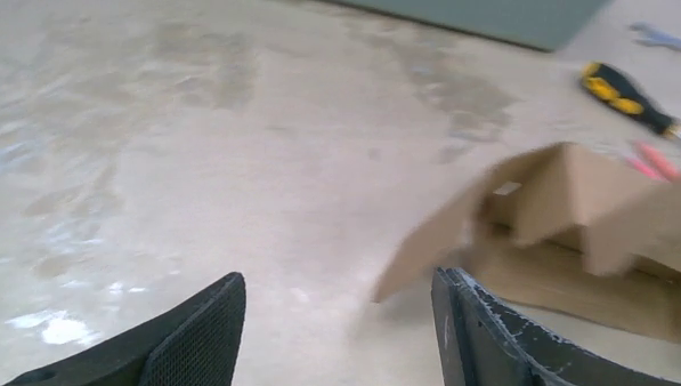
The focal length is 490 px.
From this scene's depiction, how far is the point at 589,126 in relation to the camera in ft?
1.421

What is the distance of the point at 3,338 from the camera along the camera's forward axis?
0.244 metres

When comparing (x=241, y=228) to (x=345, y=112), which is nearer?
(x=241, y=228)

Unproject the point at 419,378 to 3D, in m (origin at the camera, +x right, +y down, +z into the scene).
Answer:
(0.046, 0.106, 0.278)

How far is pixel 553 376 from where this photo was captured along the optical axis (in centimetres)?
7.0

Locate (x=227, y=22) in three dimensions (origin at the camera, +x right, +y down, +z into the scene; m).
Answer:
(-0.088, -0.134, 0.393)

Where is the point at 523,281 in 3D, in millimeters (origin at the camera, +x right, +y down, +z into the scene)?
(118, 57, 308)

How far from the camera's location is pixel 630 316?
0.325 metres

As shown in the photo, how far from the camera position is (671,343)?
33.0cm

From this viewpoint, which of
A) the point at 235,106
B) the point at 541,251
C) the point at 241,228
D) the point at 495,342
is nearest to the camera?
the point at 495,342

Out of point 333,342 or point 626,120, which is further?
point 626,120

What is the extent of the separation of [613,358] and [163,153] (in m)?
0.322

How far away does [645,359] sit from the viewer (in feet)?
1.041

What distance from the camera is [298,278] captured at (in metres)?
0.294

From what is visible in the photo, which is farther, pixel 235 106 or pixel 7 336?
pixel 235 106

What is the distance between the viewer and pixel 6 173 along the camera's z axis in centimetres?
28.7

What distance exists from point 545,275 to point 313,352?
0.160 m

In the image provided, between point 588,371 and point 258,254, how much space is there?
0.781 ft

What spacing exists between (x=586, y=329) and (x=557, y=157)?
14.6 centimetres

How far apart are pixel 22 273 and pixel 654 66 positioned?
1.959 ft

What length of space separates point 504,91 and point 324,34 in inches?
6.54

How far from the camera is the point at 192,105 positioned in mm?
342

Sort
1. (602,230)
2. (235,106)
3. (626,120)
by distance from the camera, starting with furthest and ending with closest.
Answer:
(626,120) → (235,106) → (602,230)
